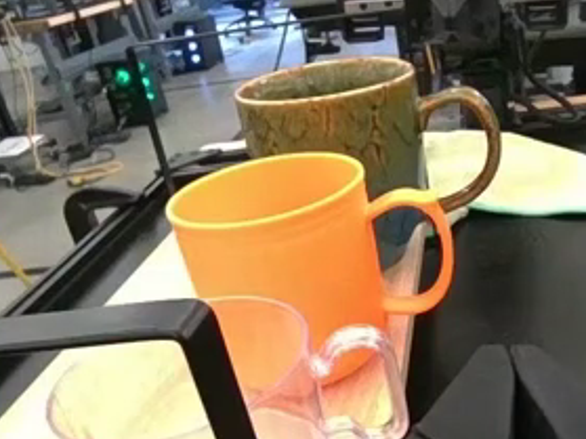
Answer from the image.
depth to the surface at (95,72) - 4.6 m
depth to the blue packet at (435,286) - no blue packet in view
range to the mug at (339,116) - 0.4 m
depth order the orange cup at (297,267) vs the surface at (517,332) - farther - the surface at (517,332)
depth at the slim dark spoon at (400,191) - not found
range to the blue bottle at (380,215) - blue bottle not found
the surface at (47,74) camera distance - 4.3 m
